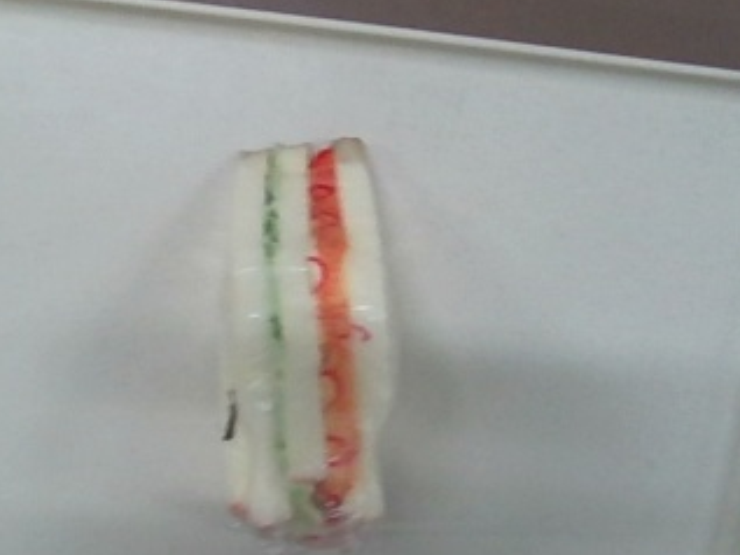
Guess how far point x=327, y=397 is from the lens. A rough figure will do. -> About 27cm
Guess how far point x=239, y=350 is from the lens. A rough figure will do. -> About 29cm
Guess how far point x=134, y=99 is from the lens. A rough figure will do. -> About 33cm
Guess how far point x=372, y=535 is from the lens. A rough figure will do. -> About 37cm
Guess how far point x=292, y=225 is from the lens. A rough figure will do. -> About 31cm
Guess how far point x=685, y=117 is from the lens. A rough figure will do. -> About 36cm
